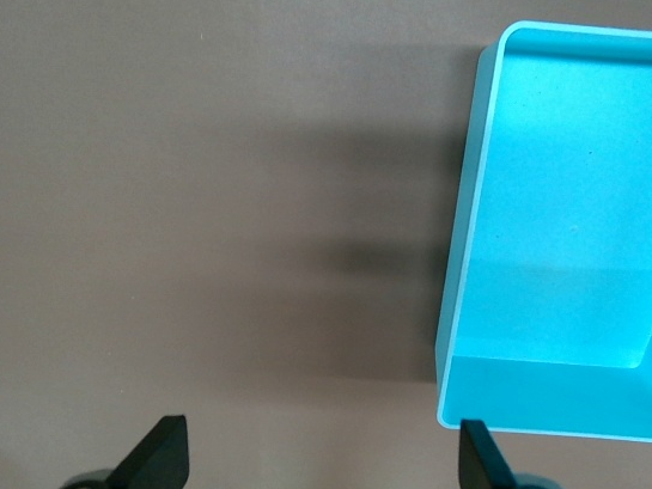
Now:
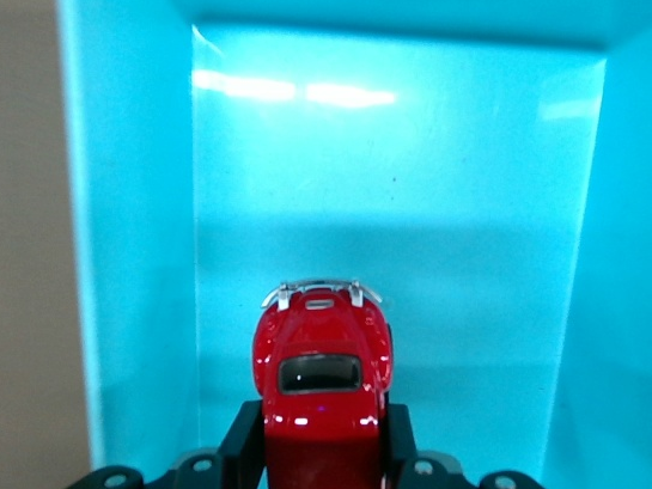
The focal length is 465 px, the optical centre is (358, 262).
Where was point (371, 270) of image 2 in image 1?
[566, 208]
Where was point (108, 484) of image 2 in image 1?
on the gripper
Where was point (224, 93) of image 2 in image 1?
hidden
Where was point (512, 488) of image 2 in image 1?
on the gripper
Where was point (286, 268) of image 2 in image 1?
[515, 204]
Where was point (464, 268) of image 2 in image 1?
[625, 208]
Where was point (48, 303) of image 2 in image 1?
[369, 220]
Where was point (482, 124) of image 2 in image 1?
out of view
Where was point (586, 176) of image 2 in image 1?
out of view
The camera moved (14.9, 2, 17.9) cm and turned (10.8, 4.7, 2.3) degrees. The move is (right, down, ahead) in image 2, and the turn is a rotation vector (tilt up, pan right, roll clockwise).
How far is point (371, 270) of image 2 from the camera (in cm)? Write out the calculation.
Same point in image 1: (566, 208)
Lens distortion: small
With the camera's turn undone = (566, 208) rotated by (-10.8, -4.7, -2.3) degrees = (520, 289)
Parallax in x = 520 - 371 = 149 px
Pixels from centre = 520 - 358 = 162 px
Depth = (focal length * move right - pixels from centre * move ahead) / parallax = (465 * 14.9 - 162 * 17.9) / 149 = (6928.5 - 2899.8) / 149 = 4028.7 / 149 = 27.0 cm
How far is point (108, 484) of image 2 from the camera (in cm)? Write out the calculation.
Same point in image 1: it moves with the camera, so can't triangulate
Depth by eye ~ 10.6 cm
